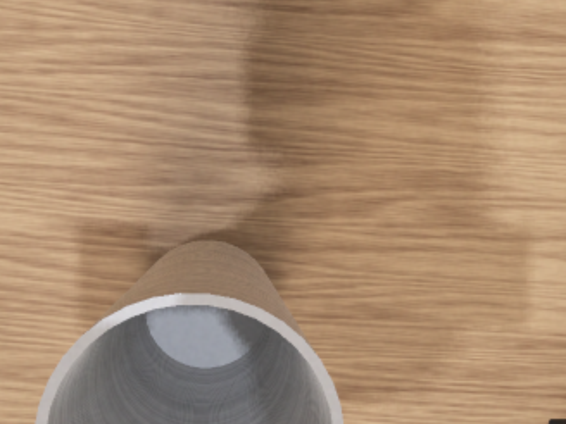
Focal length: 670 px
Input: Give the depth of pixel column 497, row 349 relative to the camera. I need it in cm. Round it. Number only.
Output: 31
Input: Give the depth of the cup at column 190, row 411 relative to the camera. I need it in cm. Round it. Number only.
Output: 26
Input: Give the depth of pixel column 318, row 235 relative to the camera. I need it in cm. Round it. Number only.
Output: 29
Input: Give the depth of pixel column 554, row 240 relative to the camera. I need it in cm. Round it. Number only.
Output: 30
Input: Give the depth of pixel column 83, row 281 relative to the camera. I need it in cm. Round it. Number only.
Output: 29
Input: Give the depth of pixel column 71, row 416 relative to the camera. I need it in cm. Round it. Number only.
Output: 20
